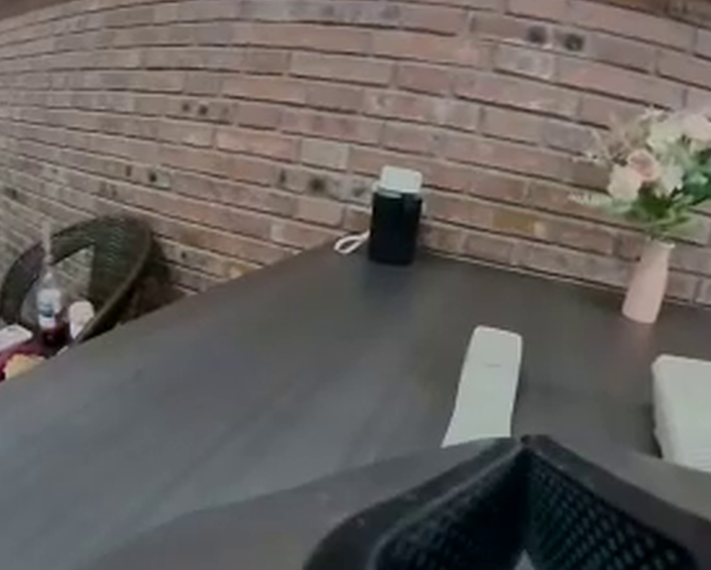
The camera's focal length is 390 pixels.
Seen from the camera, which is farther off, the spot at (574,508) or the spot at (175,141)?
spot at (175,141)
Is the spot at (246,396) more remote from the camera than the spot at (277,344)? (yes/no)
no
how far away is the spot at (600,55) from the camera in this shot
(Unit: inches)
20.5
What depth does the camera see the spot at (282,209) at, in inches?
34.8
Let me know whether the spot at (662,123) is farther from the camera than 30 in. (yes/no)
no
